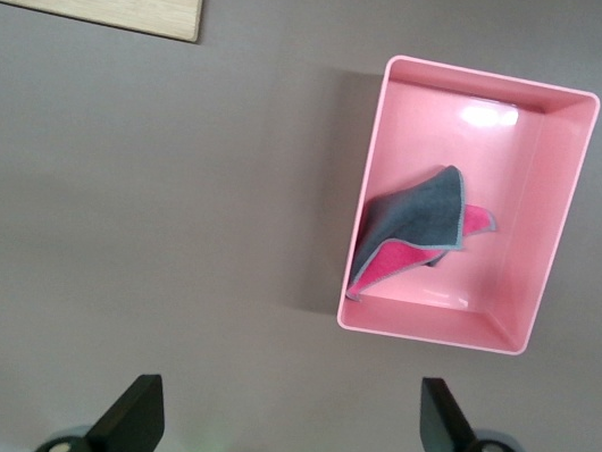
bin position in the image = [566, 182]
